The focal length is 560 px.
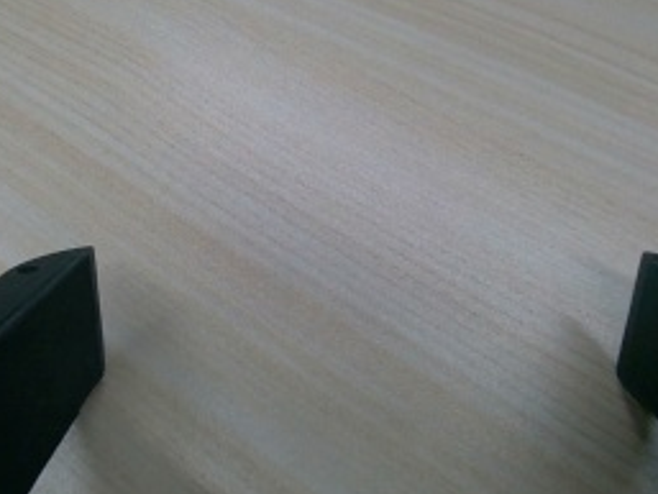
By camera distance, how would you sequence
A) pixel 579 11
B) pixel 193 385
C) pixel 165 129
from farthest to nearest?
pixel 579 11, pixel 165 129, pixel 193 385

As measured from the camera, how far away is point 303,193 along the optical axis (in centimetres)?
11.5

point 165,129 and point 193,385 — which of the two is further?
point 165,129

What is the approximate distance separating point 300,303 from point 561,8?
102 millimetres

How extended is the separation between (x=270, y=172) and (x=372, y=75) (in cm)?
3.5

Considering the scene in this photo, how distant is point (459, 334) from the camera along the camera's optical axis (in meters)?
0.104

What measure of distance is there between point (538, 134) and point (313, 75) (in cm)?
5.2

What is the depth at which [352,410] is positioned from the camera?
3.83 inches

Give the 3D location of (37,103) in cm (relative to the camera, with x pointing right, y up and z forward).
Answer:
(-6.6, 3.3, 12.2)

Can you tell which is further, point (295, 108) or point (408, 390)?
point (295, 108)

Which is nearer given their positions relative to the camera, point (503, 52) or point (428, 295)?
point (428, 295)

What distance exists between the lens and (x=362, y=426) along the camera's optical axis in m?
0.096

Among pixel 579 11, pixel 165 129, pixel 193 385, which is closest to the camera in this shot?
pixel 193 385

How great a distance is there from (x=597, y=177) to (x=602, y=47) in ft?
0.126

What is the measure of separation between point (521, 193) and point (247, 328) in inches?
2.47

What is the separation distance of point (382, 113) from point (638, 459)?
0.082 m

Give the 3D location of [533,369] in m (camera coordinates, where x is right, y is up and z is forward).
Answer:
(0.036, -0.022, 0.102)

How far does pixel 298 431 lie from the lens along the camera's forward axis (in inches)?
3.76

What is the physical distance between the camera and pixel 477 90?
0.422ft

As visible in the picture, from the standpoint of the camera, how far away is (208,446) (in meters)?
0.094

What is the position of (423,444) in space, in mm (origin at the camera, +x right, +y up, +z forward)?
(16, -33, 96)

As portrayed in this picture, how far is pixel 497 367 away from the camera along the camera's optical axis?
0.102 m

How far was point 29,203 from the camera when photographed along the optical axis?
0.111m
